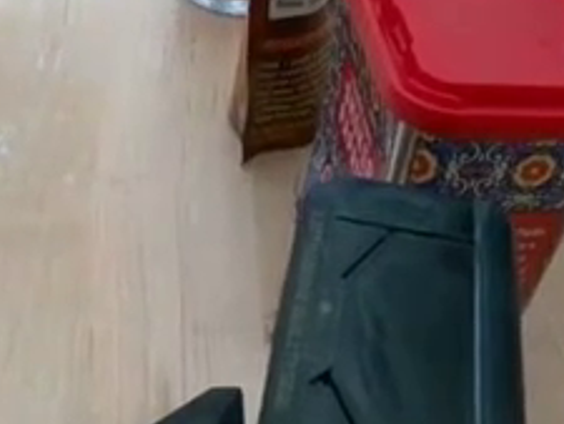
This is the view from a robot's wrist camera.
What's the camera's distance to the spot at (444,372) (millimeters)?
96mm
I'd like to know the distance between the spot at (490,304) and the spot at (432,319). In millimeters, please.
9mm
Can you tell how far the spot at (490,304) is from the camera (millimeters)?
105mm
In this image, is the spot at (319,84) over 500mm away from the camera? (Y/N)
N
